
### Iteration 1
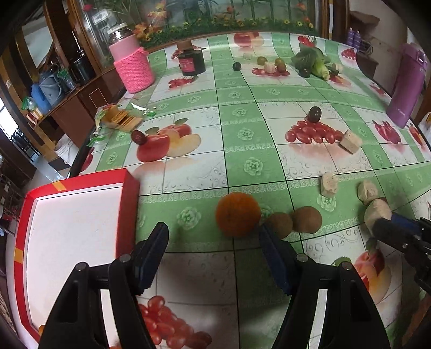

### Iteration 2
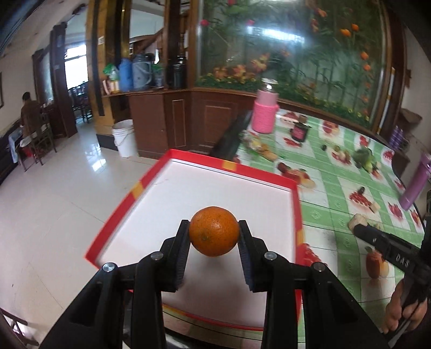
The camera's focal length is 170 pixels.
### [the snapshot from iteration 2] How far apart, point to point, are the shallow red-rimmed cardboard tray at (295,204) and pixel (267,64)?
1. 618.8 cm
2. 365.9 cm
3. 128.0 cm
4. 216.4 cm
3

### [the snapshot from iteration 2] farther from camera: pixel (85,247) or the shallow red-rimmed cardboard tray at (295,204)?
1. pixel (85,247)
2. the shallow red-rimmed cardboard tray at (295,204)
1

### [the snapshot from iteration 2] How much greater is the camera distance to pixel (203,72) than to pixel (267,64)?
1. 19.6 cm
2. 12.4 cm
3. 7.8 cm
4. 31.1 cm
1

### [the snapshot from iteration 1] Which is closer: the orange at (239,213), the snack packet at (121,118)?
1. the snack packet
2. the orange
2

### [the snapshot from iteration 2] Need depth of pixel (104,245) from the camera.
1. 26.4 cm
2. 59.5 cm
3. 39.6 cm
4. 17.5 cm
4

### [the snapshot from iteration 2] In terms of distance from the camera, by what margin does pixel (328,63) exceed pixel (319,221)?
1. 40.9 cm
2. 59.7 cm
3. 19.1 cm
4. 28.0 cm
2

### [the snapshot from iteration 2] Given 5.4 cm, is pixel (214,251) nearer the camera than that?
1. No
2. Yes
1

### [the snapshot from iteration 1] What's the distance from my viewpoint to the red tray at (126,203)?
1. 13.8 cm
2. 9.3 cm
1

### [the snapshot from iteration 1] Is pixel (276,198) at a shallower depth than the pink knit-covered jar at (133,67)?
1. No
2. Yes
2

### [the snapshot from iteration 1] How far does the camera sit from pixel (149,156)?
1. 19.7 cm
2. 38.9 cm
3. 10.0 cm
1

